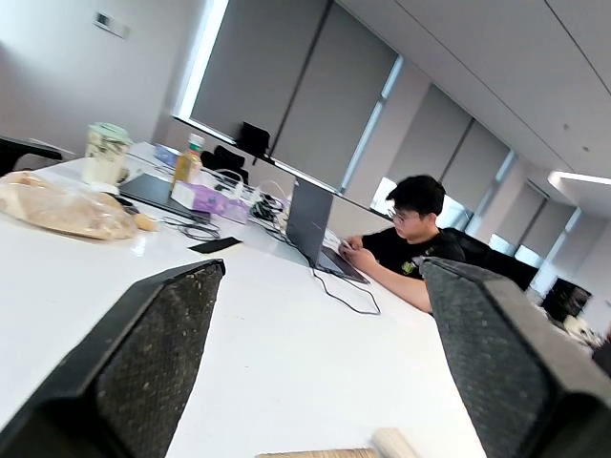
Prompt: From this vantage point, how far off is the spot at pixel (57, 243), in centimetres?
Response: It's 42.8 cm away.

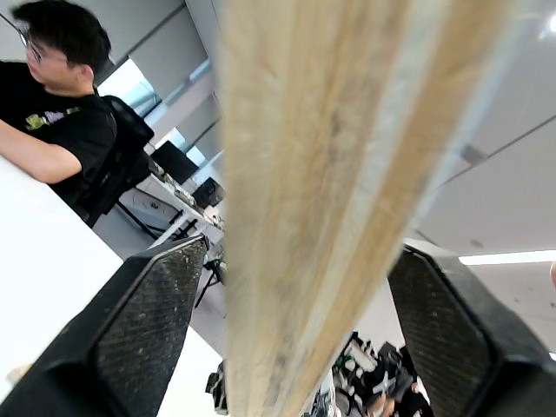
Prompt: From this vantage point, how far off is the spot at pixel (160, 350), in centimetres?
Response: It's 7.0 cm away.

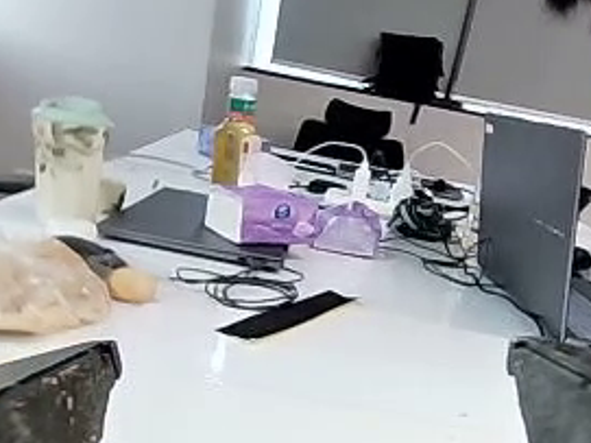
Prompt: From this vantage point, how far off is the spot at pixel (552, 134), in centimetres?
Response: It's 78.6 cm away.

